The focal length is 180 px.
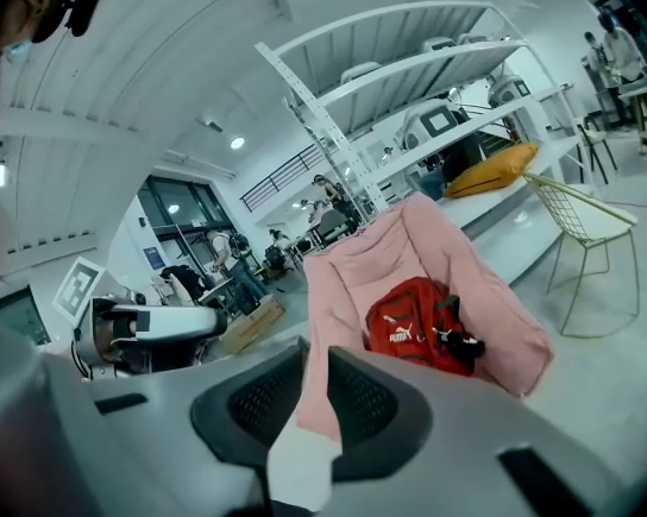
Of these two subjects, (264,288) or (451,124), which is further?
(264,288)

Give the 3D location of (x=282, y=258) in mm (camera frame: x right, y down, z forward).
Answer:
(-1193, -1, 5117)

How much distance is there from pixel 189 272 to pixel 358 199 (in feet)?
10.465

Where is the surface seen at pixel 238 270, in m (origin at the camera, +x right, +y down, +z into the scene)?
(-1.338, 0.187, 2.639)

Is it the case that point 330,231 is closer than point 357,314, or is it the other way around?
point 357,314

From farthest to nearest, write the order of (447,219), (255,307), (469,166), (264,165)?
(264,165) > (255,307) > (469,166) > (447,219)

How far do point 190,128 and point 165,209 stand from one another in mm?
2250

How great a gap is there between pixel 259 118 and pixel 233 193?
294.3 cm

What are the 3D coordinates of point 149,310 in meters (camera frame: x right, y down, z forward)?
(-0.144, 0.044, 0.108)

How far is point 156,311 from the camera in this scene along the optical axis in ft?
0.365

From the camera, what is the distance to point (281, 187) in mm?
6102

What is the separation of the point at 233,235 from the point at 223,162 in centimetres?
490.8

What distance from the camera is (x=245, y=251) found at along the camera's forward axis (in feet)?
8.719

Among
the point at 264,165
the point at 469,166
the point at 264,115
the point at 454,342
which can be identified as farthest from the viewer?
the point at 264,165

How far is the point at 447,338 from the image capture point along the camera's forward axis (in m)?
0.376

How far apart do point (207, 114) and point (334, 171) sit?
15.558 ft

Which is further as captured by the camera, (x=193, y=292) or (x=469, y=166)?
(x=193, y=292)

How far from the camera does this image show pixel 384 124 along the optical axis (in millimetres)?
4728

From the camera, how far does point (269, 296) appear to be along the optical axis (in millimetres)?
2151

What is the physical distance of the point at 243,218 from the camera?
6.318 metres

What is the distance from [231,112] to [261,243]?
4394 millimetres

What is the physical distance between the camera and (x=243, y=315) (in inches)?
80.53

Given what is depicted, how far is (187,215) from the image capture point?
14.118 ft
